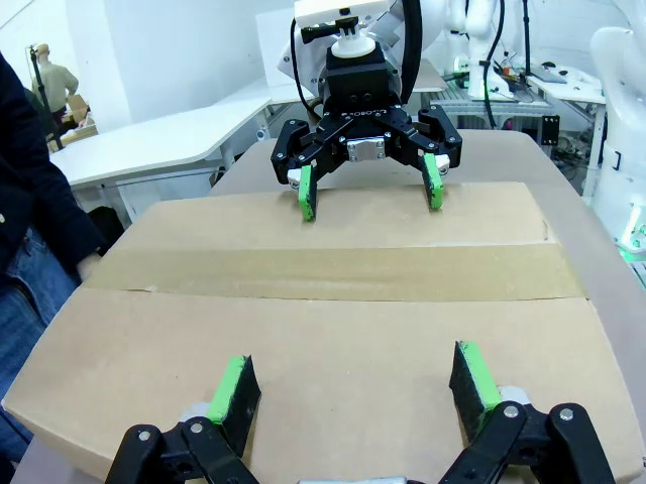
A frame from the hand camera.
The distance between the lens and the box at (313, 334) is 7.1 inches.
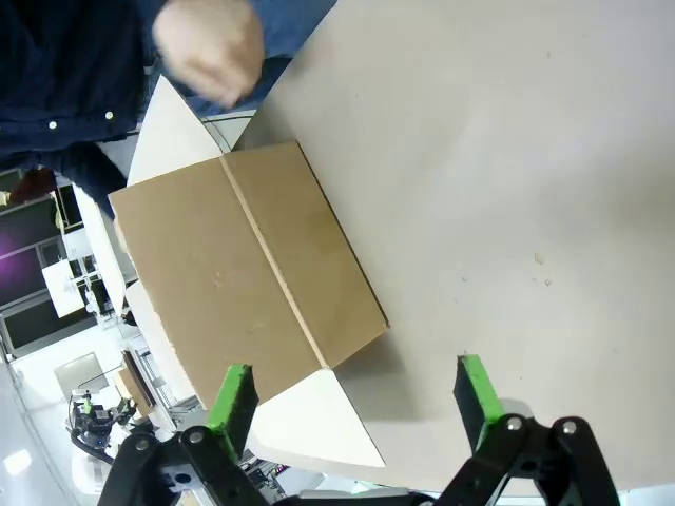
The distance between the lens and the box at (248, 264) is 14.4 inches.
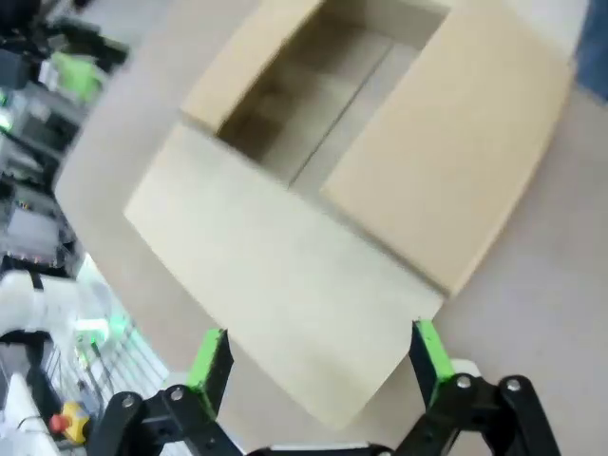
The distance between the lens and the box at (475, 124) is 9.0 inches.
